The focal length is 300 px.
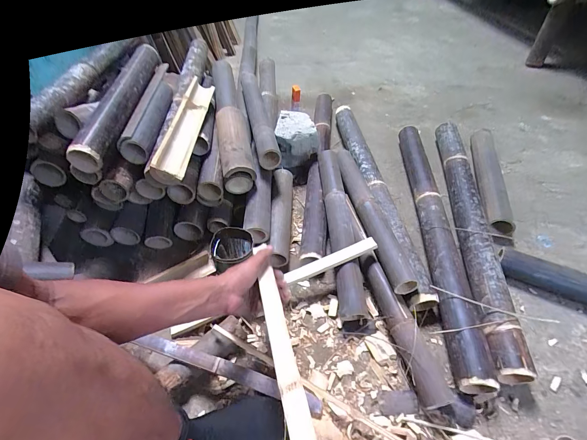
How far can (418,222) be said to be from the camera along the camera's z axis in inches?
31.07

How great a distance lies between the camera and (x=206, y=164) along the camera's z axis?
811 millimetres

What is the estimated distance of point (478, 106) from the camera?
3.782ft

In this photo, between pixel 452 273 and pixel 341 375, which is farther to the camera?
pixel 452 273

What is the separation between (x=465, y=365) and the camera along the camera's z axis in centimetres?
53.1

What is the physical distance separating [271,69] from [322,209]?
3.460 ft

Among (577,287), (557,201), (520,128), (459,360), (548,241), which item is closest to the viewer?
(459,360)

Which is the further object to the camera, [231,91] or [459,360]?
[231,91]

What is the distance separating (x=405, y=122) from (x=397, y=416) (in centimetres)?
94.7

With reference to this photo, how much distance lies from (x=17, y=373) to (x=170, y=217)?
66.8 centimetres

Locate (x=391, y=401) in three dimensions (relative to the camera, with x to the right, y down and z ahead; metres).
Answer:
(0.176, 0.328, 0.545)

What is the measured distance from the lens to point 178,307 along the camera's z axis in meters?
0.432

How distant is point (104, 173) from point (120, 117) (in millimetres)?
136

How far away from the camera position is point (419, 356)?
546 millimetres

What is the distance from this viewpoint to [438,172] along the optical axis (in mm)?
960

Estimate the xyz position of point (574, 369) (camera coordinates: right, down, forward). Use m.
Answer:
(0.523, 0.278, 0.569)

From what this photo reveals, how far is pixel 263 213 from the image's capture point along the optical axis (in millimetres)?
757

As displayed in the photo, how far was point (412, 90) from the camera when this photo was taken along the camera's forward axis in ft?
4.332

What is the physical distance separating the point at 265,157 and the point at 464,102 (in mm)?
837

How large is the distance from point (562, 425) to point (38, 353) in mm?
744

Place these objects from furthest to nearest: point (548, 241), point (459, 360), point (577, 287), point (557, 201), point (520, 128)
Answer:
point (520, 128) > point (557, 201) > point (548, 241) > point (577, 287) > point (459, 360)

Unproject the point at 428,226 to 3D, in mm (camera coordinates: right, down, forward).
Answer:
(335, 16, 753)

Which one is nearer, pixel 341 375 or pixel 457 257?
pixel 341 375
